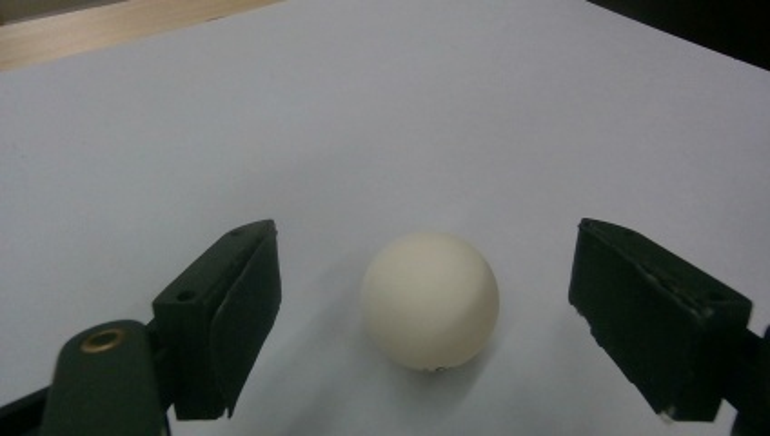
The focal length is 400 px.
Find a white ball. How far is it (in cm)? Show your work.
Location: (431, 300)
Edge pixels: (362, 301), (498, 301)
Size in pixels = 498 − 362 = 136 px
Real size ≈ 3.7 cm
Depth = focal length × real size ÷ size in pixels = 400 × 3.7 ÷ 136 = 10.9 cm
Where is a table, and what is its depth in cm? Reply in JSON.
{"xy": [382, 109], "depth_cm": 20.7}
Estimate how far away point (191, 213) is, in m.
0.152
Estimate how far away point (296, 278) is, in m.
0.139
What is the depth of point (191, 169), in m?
0.167
